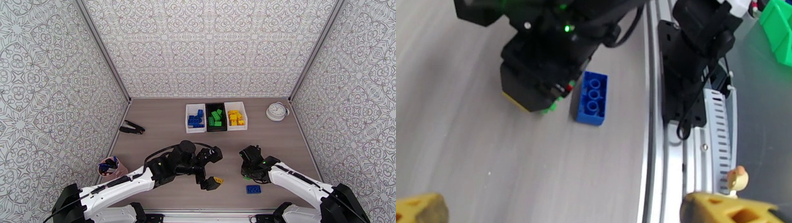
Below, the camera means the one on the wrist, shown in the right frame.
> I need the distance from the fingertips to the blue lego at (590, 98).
23.3 centimeters.
